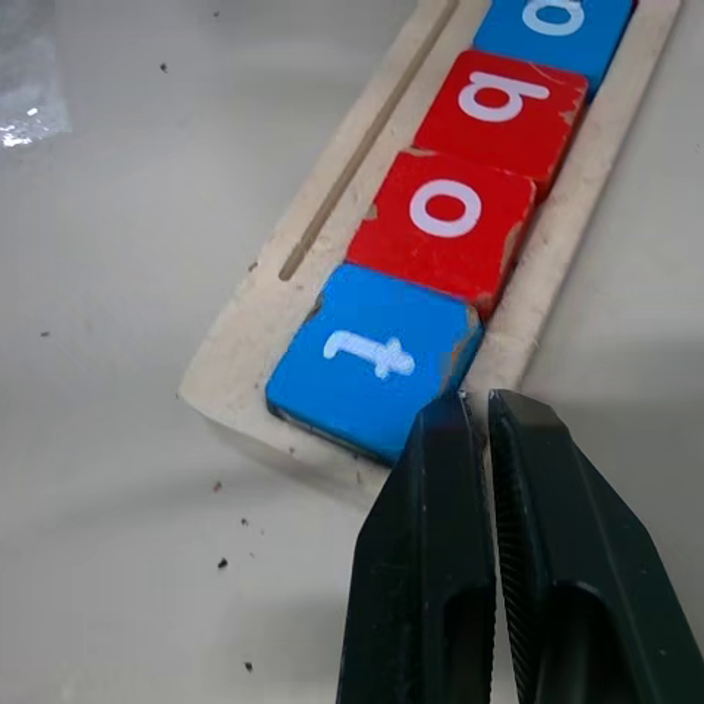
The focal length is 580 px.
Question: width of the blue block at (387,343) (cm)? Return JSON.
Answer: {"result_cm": 2.9}

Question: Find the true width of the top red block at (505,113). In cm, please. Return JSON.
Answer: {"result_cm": 3.1}

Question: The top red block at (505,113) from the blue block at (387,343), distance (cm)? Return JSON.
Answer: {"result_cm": 5.9}

